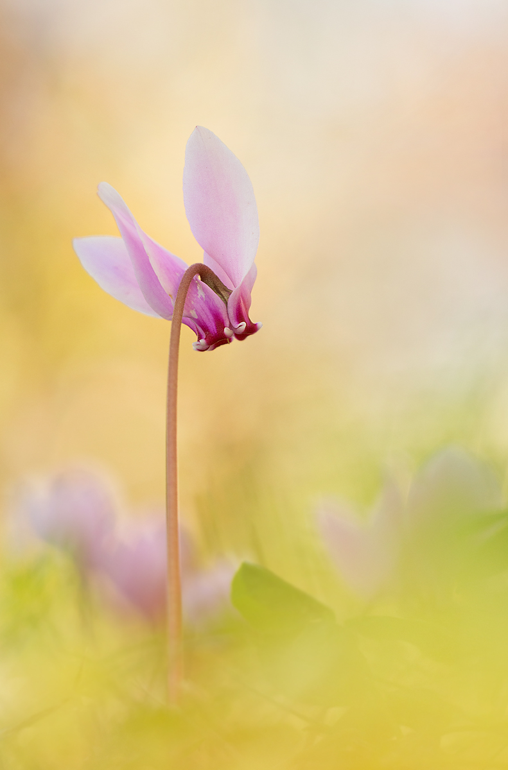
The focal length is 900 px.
Operator: How far back from the lens is the pink petal at <220, 204>? I need it in m. Format: JSON
Robot: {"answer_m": 0.128}
Operator: What does the pink petal at <220, 204> measure across? I need it in m. Format: JSON
Robot: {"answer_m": 0.010}
Operator: Check the length of the pink petal at <220, 204>. I need it in m. Format: JSON
Robot: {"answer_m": 0.023}
